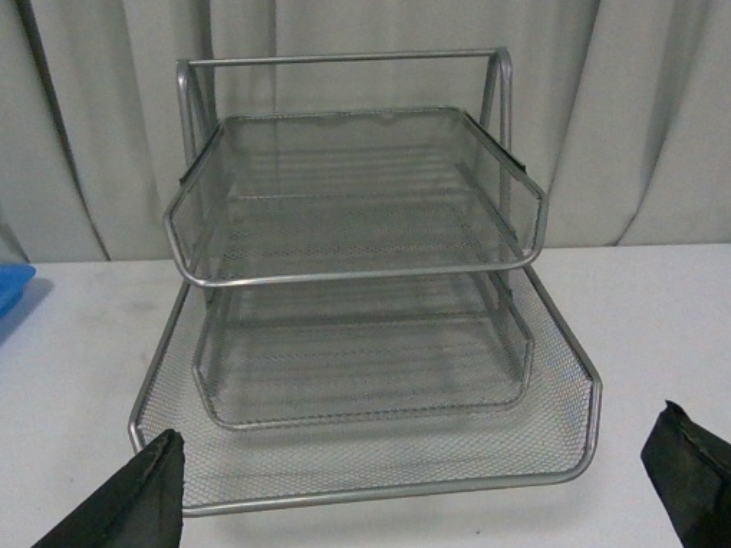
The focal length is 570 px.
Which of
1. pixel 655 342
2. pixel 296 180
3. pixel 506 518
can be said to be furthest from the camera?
pixel 296 180

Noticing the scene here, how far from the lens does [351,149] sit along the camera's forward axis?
69.4 centimetres

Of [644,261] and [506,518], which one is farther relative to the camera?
[644,261]

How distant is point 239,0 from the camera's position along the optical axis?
1.942 ft

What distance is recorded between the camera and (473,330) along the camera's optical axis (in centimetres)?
60.6

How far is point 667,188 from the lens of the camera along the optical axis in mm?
710

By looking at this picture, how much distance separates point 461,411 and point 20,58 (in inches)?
23.06

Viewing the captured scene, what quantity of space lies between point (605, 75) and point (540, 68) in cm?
6.9

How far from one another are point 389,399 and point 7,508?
1.034 ft

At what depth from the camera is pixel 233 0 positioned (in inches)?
23.27

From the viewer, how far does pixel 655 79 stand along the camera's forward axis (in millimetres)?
643

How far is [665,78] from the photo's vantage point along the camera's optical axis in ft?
2.121

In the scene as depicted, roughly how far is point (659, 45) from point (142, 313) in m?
0.638

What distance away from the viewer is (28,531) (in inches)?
15.51

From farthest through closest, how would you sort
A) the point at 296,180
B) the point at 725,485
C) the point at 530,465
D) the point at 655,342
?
the point at 296,180 > the point at 655,342 > the point at 530,465 > the point at 725,485

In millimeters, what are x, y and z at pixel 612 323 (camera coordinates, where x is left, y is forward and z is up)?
(-266, 620, -54)

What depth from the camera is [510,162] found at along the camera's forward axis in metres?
0.488

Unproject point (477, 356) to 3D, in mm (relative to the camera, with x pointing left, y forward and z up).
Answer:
(-111, 568, -82)

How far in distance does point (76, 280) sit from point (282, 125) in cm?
32.9

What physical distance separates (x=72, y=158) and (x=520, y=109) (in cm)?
53.5

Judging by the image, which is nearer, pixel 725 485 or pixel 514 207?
pixel 725 485

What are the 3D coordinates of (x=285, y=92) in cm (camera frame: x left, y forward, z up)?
(9.1, 65.2, 20.4)
